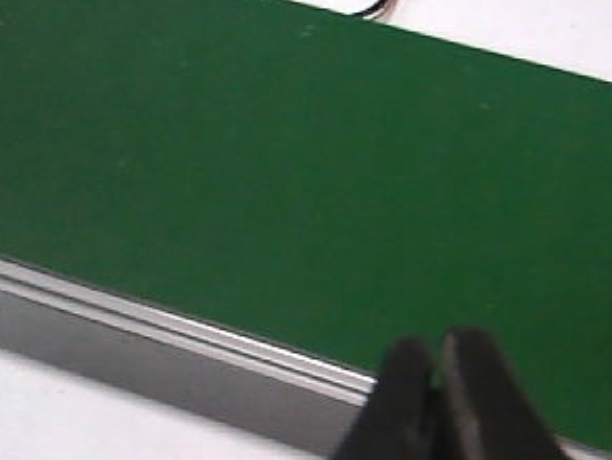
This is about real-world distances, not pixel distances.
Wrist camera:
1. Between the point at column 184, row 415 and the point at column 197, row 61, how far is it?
about 0.133 m
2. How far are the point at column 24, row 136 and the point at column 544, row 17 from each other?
about 0.259 m
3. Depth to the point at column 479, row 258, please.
about 0.342 m
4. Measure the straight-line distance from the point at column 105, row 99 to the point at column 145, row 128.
about 0.022 m
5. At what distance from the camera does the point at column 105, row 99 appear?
about 0.394 m
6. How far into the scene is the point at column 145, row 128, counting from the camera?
about 0.385 m
